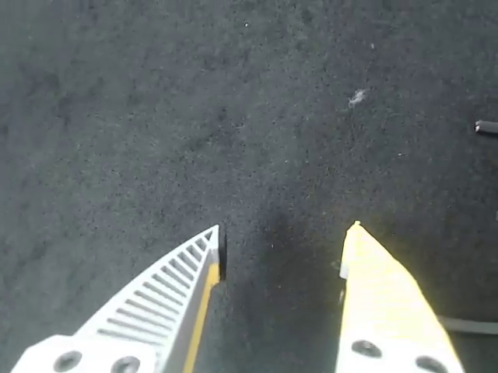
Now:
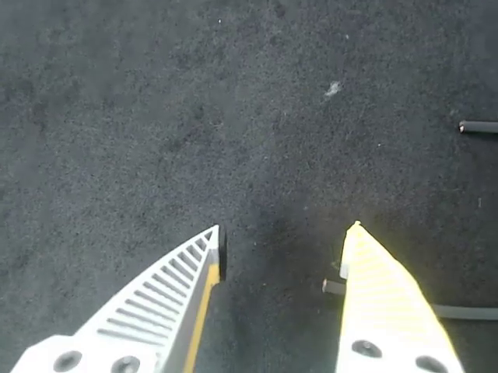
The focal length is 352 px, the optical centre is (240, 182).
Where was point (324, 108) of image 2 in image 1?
[347, 115]
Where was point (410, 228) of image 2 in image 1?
[427, 237]
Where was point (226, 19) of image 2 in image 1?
[253, 22]
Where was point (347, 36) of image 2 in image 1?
[372, 46]
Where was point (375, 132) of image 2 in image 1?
[396, 141]
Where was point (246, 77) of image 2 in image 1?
[270, 81]
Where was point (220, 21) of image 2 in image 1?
[247, 24]
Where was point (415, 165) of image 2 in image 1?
[435, 176]
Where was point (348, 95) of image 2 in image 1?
[371, 103]
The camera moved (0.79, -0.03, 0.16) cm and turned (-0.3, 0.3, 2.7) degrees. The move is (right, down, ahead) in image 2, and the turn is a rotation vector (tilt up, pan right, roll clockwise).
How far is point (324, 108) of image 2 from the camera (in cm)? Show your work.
Same point in image 1: (347, 115)
Lens distortion: small
Without the rotation = (347, 115) rotated by (0.3, -0.3, -2.7) degrees = (342, 108)
Shift in x = 342 − 324 = 18 px
Pixels from centre = 342 − 240 = 102 px
Depth = (focal length × move right − pixels from centre × move ahead) / shift = (352 × 0.79 − 102 × 0.16) / 18 = (278.08 − 16.32) / 18 = 261.76 / 18 = 14.5 cm
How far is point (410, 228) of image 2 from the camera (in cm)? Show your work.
Same point in image 1: (427, 237)
Lens distortion: small
Without the rotation = (427, 237) rotated by (0.3, -0.3, -2.7) degrees = (427, 226)
Shift in x = 427 − 410 = 17 px
Pixels from centre = 427 − 240 = 187 px
Depth = (focal length × move right − pixels from centre × move ahead) / shift = (352 × 0.79 − 187 × 0.16) / 17 = (278.08 − 29.92) / 17 = 248.16 / 17 = 14.6 cm
